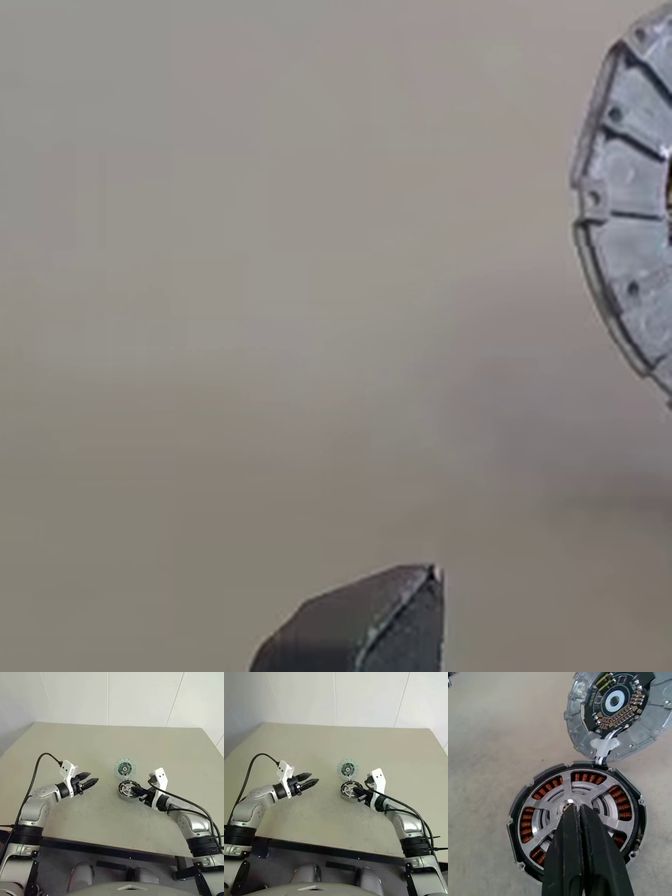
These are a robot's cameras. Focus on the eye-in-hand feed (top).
From the viewpoint of this photo, pixel x=433, y=646 is 0.10 meters away.
From the viewpoint of this photo, pixel x=518, y=515 is 0.24 meters away.
From the viewpoint of this photo, pixel x=418, y=658 is 0.09 meters away.
From the viewpoint of this photo, pixel x=595, y=621 is 0.22 meters away.
The vector from pixel x=595, y=621 to pixel x=518, y=515 has a length of 0.03 meters.
